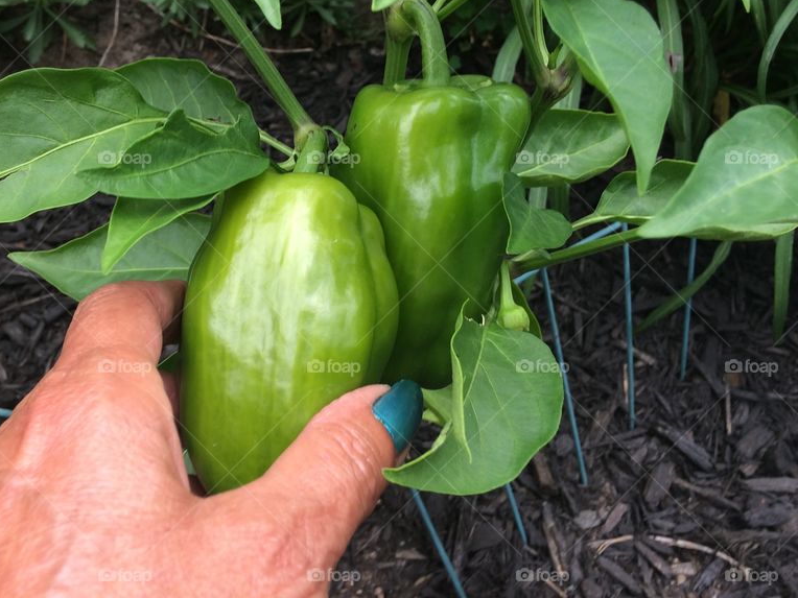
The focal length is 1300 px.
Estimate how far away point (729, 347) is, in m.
0.656
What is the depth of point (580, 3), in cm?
36.4
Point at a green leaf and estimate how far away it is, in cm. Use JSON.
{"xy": [27, 147], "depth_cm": 41.3}
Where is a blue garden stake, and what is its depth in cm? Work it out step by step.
Pixel: (563, 377)
Endpoints: (544, 268), (584, 483)
Apparent size = sqrt((584 - 544)^2 + (483 - 268)^2) = 219 px
Physical size: about 10.4 cm
Distance from the camera = focal length * physical size / apparent size = 1300 * 10.4 / 219 = 61.7 cm
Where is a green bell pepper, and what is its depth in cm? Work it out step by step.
Pixel: (437, 193)
Endpoints: (430, 8), (433, 387)
Apparent size = sqrt((433 - 430)^2 + (387 - 8)^2) = 379 px
Physical size: about 12.8 cm
Distance from the camera = focal length * physical size / apparent size = 1300 * 12.8 / 379 = 43.9 cm
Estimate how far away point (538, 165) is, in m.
0.476
